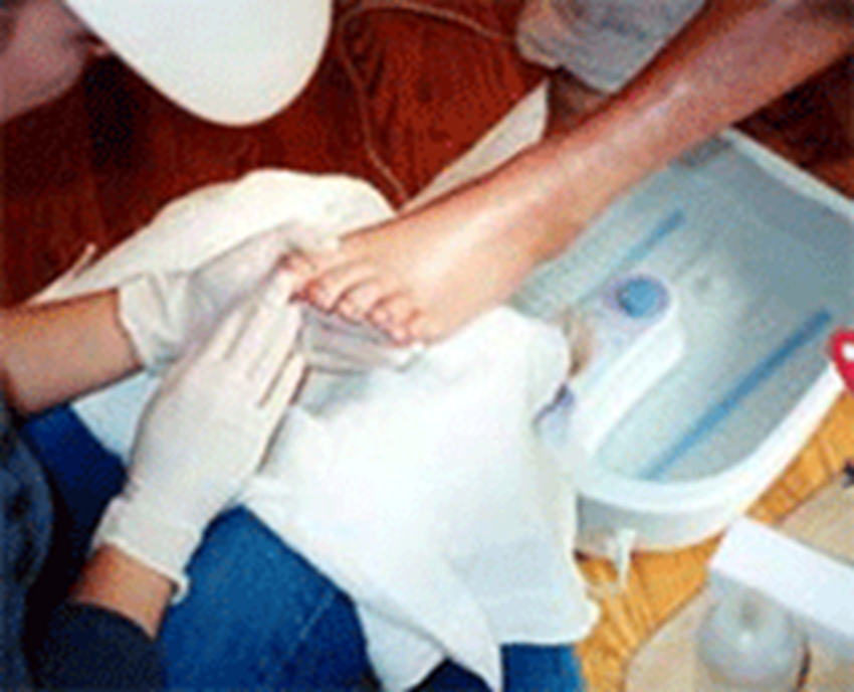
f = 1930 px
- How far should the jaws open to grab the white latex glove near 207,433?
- roughly 0.08 m
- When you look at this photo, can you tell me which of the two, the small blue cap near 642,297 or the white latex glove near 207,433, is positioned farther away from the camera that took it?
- the small blue cap
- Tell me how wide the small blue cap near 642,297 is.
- roughly 0.04 m
